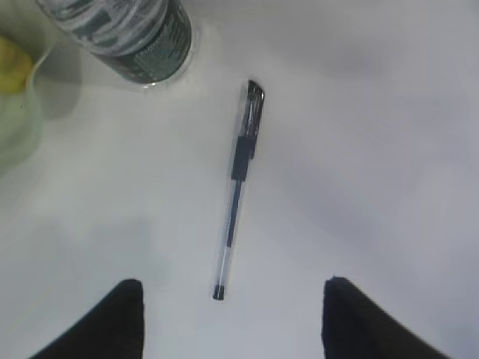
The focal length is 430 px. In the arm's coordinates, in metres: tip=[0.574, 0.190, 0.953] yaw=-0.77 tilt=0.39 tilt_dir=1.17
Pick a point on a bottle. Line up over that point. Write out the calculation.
Bottle: pixel (123, 36)
Spot straight below the gripper: (267, 240)
Error right in the image ≈ -0.067 m
Error up in the image ≈ 0.109 m
Image right, in the arm's axes = (cos(yaw), sin(yaw)) = (cos(-0.77), sin(-0.77)) = (0.718, -0.696)
Image up, in the arm's axes = (-sin(yaw), cos(yaw)) = (0.696, 0.718)
Move = error right × image right + error up × image up = -0.067 × (0.718, -0.696) + 0.109 × (0.696, 0.718) = (0.028, 0.125) m
New position = tip + move = (0.574, 0.190) + (0.028, 0.125) = (0.602, 0.315) m
Distance to move = √(0.028² + 0.125²) = 0.128 m
Lined up to begin with (within 0.02 m)? 0.128 ≥ 0.02, so no
